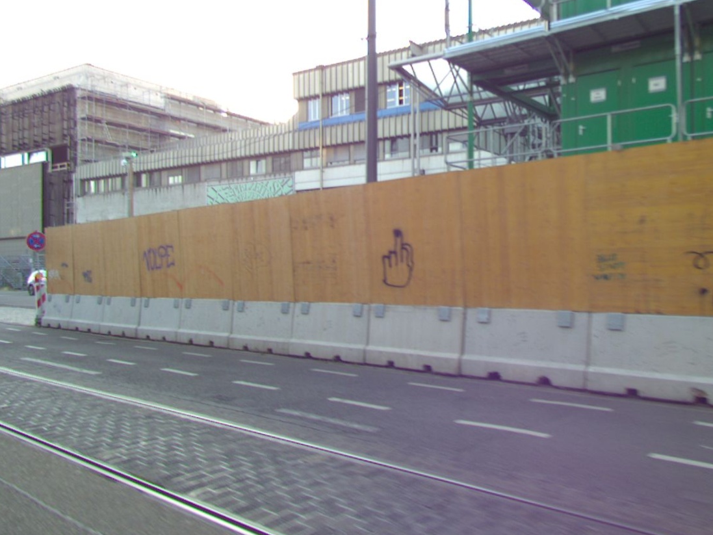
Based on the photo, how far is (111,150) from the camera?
226 feet

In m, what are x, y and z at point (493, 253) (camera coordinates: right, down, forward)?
(1.98, -0.19, 9.21)

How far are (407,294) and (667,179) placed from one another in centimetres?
437

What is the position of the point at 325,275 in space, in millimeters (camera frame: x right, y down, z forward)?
(-535, 134, 11831)

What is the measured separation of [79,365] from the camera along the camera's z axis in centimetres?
1177

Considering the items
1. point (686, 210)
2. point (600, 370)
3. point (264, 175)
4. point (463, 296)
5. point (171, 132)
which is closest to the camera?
point (686, 210)

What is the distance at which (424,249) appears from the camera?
10.1m

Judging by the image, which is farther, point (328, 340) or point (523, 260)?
point (328, 340)

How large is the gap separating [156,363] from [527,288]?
6805mm

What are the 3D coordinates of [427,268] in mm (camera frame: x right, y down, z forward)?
(1127, 22, 10074)

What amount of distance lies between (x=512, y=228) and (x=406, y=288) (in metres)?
2.14

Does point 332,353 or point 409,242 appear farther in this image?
point 332,353

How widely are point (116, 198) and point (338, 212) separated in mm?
54859

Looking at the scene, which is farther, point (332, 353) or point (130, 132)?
point (130, 132)

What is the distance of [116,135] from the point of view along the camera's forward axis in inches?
2727

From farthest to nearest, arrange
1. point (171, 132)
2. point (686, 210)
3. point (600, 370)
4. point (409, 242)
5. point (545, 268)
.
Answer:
point (171, 132) → point (409, 242) → point (545, 268) → point (600, 370) → point (686, 210)

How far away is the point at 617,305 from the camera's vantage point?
7.96 meters

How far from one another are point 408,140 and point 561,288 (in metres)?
35.8

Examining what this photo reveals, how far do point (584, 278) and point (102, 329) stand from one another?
1376 cm

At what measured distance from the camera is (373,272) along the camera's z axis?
36.0ft

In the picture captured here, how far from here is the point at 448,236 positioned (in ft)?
32.0

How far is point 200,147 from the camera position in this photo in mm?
67624

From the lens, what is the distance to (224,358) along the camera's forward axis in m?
12.7
